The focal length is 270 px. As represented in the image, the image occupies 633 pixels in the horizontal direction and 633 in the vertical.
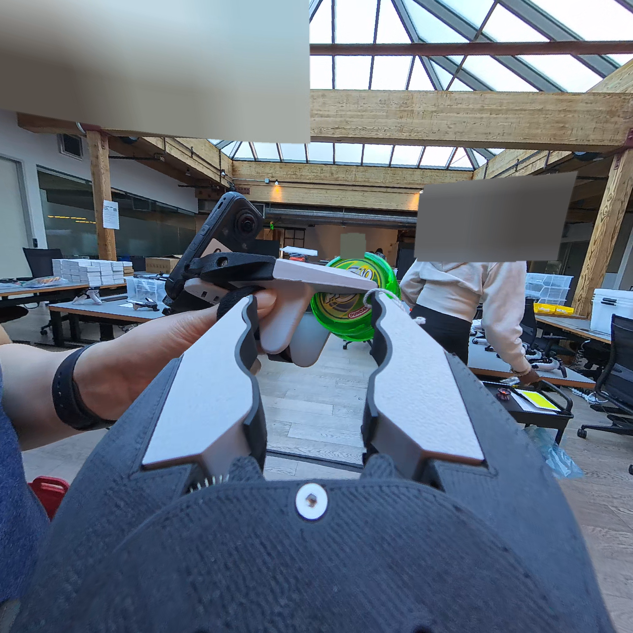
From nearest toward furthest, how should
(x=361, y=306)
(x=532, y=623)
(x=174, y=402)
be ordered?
(x=532, y=623), (x=174, y=402), (x=361, y=306)

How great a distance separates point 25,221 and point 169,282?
256.85 inches

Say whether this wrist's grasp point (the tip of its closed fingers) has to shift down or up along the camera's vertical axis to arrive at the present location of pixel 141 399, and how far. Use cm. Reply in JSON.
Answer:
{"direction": "down", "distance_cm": 3.7}

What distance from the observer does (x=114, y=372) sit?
0.563 feet

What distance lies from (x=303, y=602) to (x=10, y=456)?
232 millimetres

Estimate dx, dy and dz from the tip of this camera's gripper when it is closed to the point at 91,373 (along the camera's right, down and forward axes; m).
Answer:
(-0.143, 0.050, 0.018)

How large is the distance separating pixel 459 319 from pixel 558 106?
412.7cm

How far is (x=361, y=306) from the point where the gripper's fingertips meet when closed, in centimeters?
2.9

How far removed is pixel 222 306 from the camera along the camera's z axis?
165 millimetres

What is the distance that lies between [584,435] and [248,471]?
3.15 metres

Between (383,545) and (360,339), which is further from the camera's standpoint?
(360,339)

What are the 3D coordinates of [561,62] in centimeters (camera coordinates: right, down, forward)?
(383.6, -397.5, 415.6)

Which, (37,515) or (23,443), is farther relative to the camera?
(23,443)

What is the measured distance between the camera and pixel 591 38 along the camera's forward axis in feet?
12.16

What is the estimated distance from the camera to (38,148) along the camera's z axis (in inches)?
175.57

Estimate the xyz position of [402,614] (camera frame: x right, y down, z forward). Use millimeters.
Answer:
(12, 43, 38)

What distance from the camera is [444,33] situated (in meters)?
4.84

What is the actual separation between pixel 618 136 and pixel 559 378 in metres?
4.03

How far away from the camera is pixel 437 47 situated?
3.31 metres

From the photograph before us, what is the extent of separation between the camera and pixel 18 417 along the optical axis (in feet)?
0.60

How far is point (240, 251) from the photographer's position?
256 mm

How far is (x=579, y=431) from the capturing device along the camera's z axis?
2.17m

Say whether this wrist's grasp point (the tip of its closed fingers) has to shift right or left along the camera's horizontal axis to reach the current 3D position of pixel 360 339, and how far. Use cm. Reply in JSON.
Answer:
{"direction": "right", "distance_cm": 2.8}

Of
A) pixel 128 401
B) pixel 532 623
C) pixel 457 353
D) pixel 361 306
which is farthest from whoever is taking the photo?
pixel 457 353

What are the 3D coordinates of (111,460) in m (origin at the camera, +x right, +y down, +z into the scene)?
(-0.047, 0.033, 0.061)

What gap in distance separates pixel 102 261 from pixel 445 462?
13.581ft
